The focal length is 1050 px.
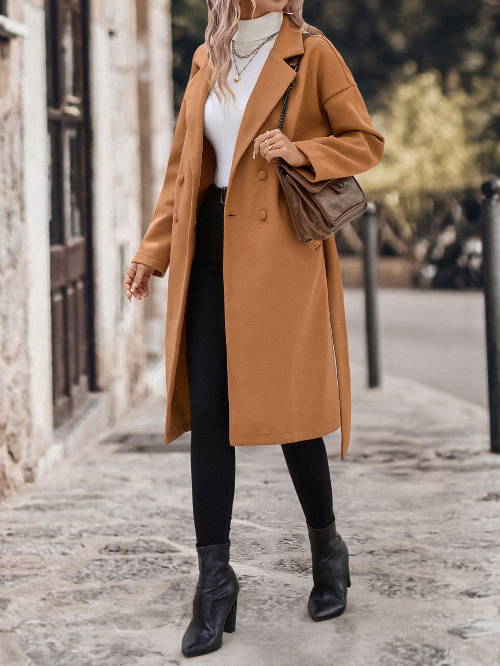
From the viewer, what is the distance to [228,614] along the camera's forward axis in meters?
2.81

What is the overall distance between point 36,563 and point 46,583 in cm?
21

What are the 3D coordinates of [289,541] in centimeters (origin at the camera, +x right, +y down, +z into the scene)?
(13, 72, 361)

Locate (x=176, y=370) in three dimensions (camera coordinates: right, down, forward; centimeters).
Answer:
(-20, 10, 287)

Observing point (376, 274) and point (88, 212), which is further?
point (376, 274)

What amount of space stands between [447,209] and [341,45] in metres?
13.1

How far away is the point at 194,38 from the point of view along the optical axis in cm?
1316

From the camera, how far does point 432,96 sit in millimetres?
23703

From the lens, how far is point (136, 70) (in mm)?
7770

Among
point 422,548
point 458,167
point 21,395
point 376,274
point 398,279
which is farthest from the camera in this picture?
point 458,167

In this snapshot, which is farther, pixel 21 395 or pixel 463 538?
pixel 21 395

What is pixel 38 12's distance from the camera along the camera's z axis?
4684 mm

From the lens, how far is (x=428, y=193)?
57.0ft

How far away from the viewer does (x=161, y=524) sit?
3900 millimetres

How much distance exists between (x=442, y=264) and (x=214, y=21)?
1402 centimetres

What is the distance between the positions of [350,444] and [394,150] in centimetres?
1835

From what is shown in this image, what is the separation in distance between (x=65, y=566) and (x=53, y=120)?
2775 millimetres

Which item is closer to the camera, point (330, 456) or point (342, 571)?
point (342, 571)

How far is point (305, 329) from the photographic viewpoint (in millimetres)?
2785

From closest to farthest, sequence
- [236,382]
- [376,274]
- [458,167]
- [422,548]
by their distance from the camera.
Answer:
[236,382] → [422,548] → [376,274] → [458,167]

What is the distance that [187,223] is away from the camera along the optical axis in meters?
2.80

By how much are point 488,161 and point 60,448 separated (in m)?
22.1

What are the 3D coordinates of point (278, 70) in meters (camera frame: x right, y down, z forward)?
(0.07, -0.69, 2.74)
